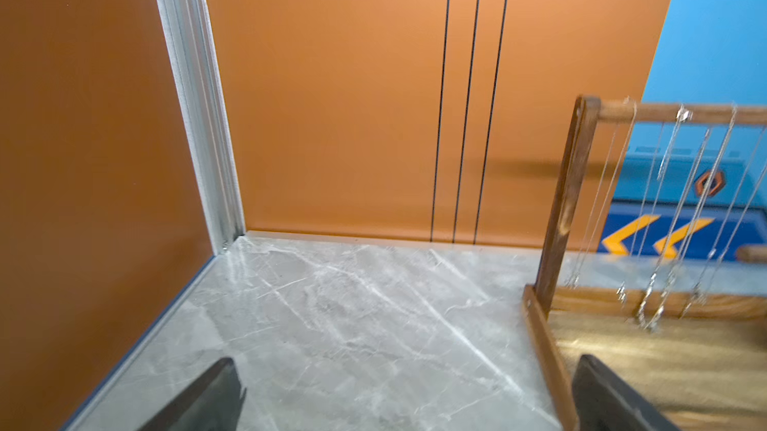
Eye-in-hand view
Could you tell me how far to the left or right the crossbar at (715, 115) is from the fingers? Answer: right by 10.9 inches
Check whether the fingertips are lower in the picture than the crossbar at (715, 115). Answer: yes
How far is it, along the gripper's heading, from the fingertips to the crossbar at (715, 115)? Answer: 9.4 inches
